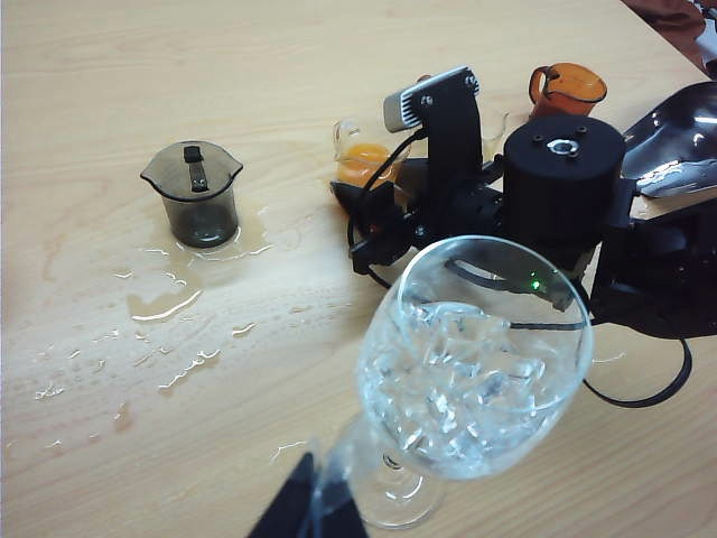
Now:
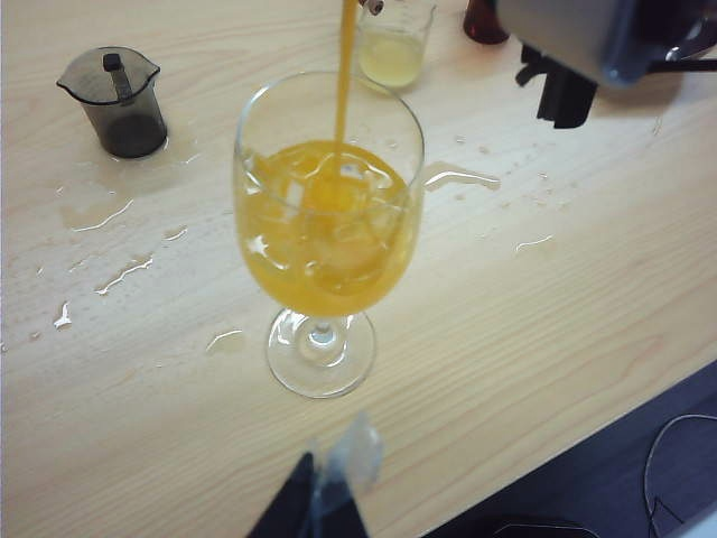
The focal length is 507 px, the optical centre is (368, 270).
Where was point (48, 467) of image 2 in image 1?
out of view
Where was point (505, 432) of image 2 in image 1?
out of view
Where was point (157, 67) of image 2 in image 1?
[241, 165]
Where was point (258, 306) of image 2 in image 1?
[323, 417]
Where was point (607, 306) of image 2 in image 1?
[688, 438]
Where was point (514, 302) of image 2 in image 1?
[592, 428]
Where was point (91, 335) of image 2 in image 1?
[151, 441]
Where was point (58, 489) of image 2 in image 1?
out of view
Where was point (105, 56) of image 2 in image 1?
[186, 148]
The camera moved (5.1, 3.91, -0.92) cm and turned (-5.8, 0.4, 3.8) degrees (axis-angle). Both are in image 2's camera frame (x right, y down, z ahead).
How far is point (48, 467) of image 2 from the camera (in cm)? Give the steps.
Match in image 1: out of view, so can't triangulate
Depth: about 29.5 cm
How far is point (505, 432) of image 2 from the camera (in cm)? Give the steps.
Match in image 1: out of view, so can't triangulate
Depth: about 32.8 cm
